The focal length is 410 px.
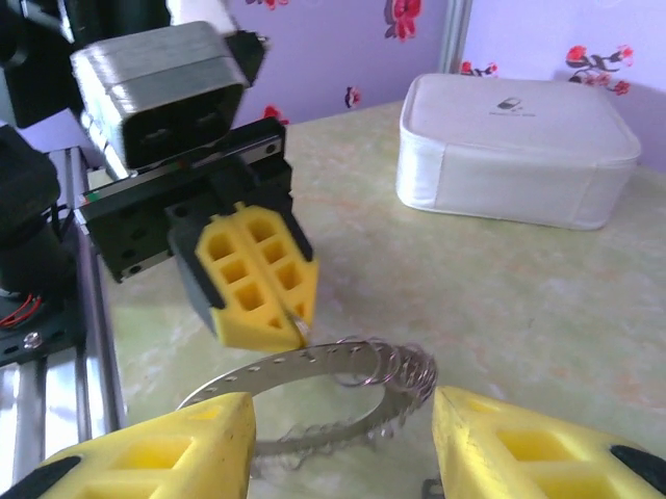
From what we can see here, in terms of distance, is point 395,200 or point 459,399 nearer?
point 459,399

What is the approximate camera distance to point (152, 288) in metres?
0.400

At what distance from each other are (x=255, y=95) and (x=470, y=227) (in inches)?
18.37

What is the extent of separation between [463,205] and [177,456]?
1.469ft

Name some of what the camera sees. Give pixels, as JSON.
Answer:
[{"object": "keyring", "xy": [311, 365]}]

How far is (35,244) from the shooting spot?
352 mm

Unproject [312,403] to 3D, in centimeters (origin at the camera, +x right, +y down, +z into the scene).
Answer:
(-1.8, 11.6, 30.6)

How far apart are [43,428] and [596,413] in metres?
0.409

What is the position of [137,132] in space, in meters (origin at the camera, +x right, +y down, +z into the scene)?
(-0.061, -0.037, 0.125)

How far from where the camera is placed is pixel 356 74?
0.794 meters

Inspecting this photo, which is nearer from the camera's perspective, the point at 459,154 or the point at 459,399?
the point at 459,399

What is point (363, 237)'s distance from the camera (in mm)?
458

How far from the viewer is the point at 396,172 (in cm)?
51.6

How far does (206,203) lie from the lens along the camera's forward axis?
0.568 feet

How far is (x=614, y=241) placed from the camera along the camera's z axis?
0.448 meters

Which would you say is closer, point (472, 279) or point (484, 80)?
point (472, 279)

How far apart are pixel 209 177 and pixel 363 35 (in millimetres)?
697

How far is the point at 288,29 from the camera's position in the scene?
68.4 centimetres
